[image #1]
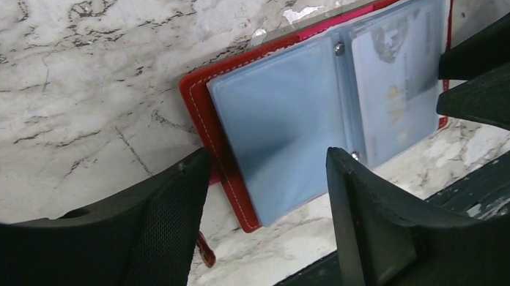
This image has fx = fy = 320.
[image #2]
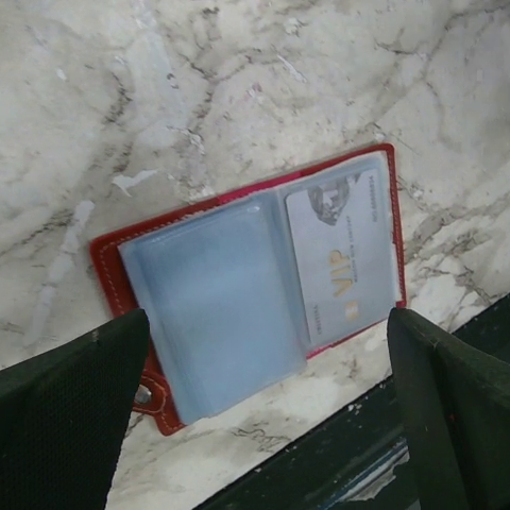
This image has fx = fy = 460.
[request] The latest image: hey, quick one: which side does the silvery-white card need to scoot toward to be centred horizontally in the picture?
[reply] Left.
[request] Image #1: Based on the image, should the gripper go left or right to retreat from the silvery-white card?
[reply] Left.
